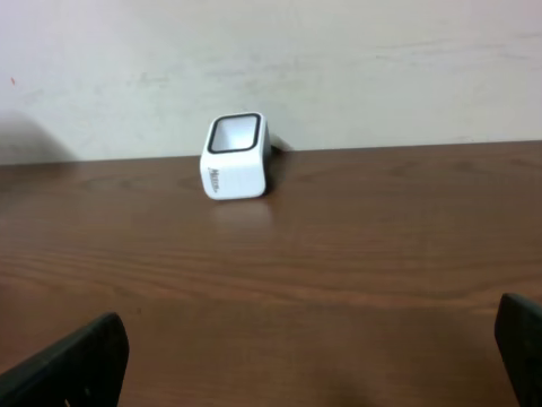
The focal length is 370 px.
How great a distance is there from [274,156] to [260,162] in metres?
0.15

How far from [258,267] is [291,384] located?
141mm

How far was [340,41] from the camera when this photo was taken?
0.53 m

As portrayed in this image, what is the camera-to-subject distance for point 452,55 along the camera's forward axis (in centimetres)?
49.3

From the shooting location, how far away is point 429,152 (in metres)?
0.55

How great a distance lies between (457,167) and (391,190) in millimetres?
111

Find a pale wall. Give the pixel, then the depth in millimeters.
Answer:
[395,68], 522 millimeters

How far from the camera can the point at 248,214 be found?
48.3 centimetres

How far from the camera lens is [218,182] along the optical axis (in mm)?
509

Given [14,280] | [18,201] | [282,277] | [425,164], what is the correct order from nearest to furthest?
1. [282,277]
2. [14,280]
3. [425,164]
4. [18,201]

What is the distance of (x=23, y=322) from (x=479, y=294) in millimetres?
431

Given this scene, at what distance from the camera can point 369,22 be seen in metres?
0.50

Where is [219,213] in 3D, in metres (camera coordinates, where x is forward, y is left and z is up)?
(0.499, 0.067, -0.013)

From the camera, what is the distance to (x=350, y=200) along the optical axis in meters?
0.47

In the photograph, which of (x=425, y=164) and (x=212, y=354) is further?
(x=425, y=164)

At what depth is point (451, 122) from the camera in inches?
21.28

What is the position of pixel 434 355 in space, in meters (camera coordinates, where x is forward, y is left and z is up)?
(0.262, -0.121, -0.113)

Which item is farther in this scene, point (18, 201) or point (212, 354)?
point (18, 201)
